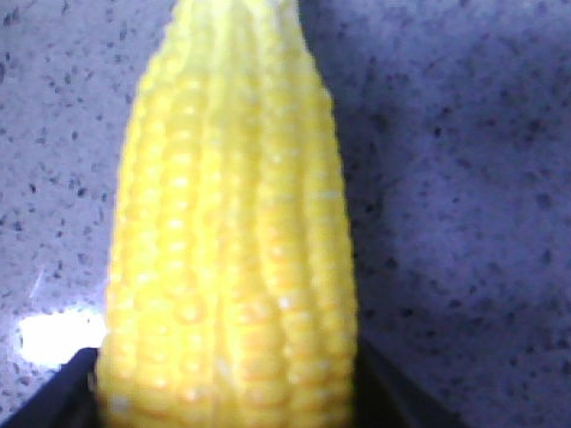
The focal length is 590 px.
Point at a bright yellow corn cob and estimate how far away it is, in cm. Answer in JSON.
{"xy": [227, 362], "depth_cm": 8.4}
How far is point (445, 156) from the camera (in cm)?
12.7
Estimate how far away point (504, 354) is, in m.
0.123
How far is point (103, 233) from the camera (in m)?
0.141
